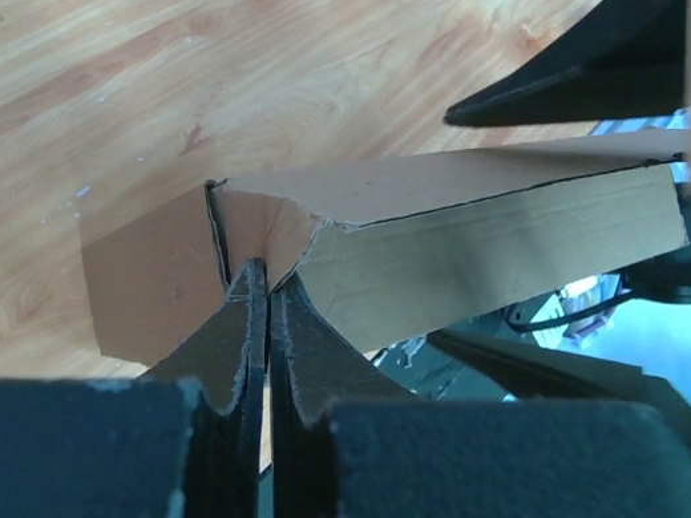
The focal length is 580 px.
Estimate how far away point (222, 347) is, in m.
0.089
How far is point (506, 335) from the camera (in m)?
0.486
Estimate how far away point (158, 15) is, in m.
0.349
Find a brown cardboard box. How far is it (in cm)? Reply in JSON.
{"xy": [421, 239], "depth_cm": 19.0}
